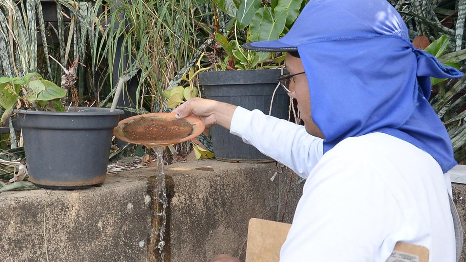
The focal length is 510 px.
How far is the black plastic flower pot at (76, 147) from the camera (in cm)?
182.9
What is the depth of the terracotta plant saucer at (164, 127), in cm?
212.1
